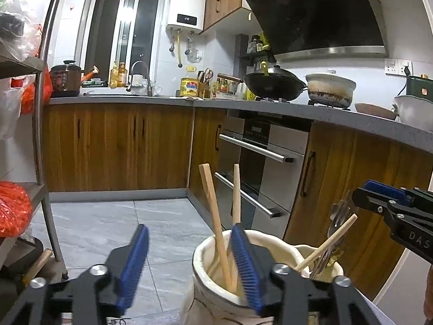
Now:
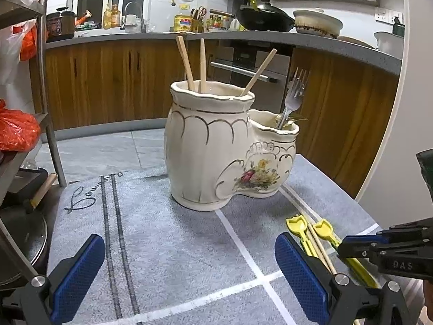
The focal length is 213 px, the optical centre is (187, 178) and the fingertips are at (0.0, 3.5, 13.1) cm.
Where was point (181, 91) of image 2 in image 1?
[214, 290]
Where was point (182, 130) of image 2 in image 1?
out of view
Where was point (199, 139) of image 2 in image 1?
out of view
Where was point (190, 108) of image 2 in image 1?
[224, 308]
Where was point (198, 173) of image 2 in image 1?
out of view
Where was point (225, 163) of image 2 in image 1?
out of view
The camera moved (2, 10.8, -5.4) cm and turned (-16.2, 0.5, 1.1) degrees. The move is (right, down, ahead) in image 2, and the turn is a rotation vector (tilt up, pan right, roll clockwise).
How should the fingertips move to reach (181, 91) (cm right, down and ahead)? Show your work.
Same point in image 1: (214, 290)
Lens distortion: too large to triangulate
Estimated depth ≈ 17.7 cm
Right of the camera ≈ -0.5 cm
Down from the camera ≈ -7.7 cm
Offset = (right, down, depth) - fingertips = (-0.5, -7.7, 17.7) - (0.0, 3.5, 13.1) = (-0.5, -11.2, 4.6) cm
Between the fingers? no
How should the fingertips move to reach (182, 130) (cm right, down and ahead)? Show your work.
Same point in image 1: out of view, so can't triangulate
Estimated depth ≈ 19.2 cm
Right of the camera = (x - centre x) * depth / focal length = (182 - 187) * 19.2 / 213 = -0.5 cm
Down from the camera = (y - centre y) * depth / focal length = (130 - 178) * 19.2 / 213 = -4.3 cm
Offset = (right, down, depth) - fingertips = (-0.5, -4.3, 19.2) - (0.0, 3.5, 13.1) = (-0.5, -7.8, 6.1) cm
Between the fingers? no
